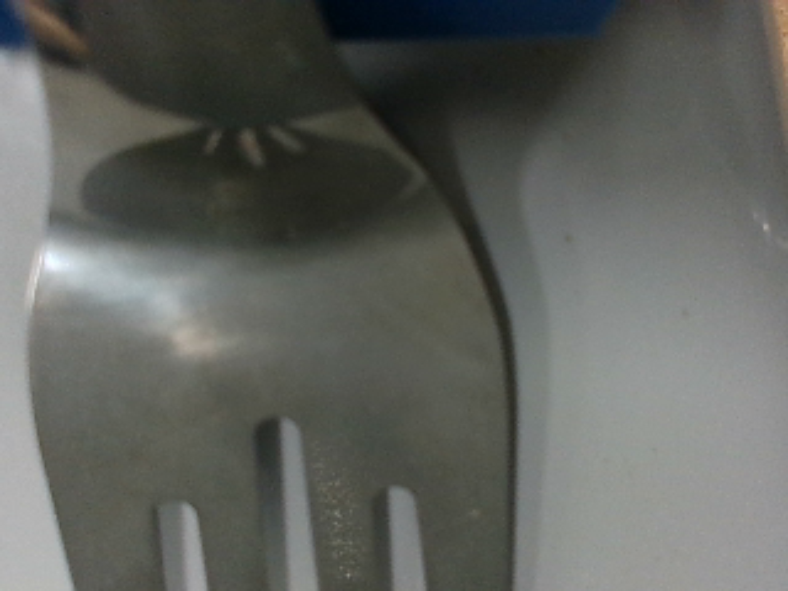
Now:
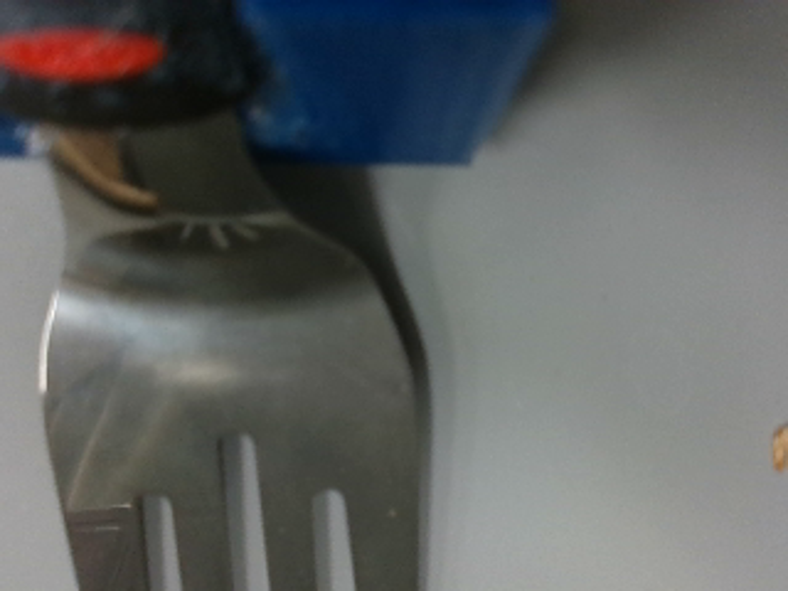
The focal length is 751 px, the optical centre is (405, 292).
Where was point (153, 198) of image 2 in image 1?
moved
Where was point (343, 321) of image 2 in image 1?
moved
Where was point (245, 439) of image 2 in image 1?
moved
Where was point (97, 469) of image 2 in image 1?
moved
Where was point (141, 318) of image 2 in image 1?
moved
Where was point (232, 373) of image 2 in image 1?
moved
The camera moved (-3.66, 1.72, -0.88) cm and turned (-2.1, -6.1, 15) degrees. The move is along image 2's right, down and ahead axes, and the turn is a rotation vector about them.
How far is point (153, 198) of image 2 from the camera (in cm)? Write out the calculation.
Same point in image 1: it moved, so can't triangulate
Depth by eye ≈ 6.7 cm
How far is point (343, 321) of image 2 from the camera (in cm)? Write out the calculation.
Same point in image 1: it moved, so can't triangulate
Depth by eye ≈ 7.9 cm
